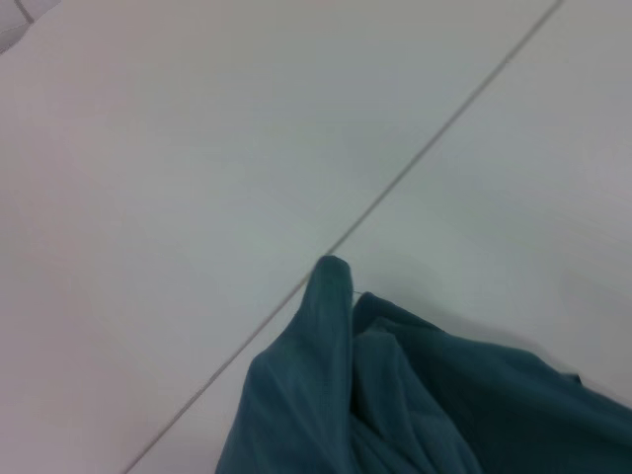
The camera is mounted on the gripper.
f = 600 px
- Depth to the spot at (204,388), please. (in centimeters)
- 39.6 centimeters
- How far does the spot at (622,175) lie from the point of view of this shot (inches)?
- 16.1 inches
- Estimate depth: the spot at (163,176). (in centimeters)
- 53.6 centimeters
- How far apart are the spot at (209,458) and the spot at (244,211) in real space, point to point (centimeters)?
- 19.5 centimeters
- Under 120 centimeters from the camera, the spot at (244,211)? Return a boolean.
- true
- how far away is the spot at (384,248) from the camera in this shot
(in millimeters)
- 421 millimeters
